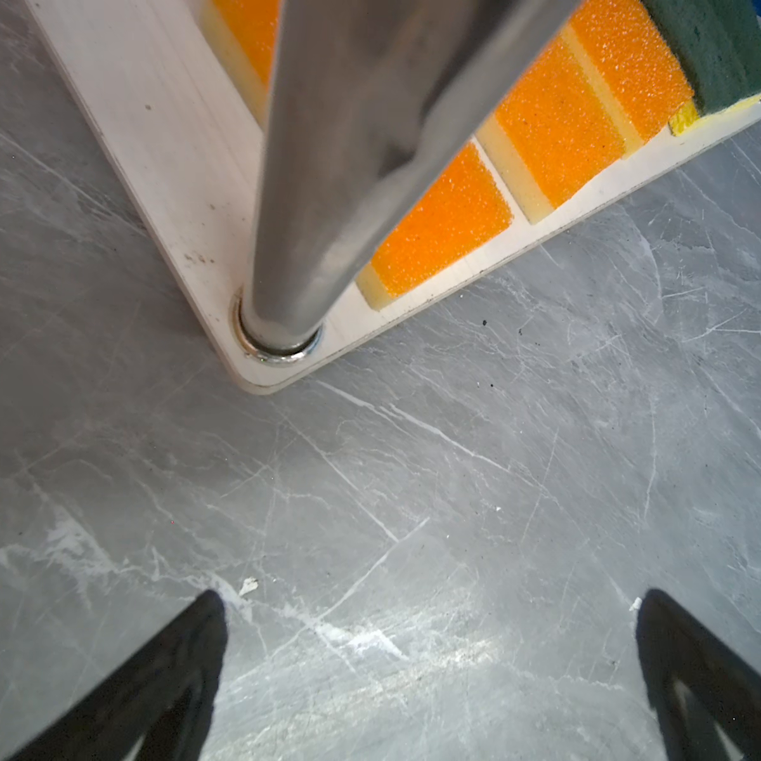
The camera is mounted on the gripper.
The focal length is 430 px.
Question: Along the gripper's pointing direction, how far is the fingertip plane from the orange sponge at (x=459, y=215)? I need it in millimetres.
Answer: 118

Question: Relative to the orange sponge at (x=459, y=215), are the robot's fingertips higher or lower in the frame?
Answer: lower

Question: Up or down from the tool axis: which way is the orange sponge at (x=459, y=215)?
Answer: up

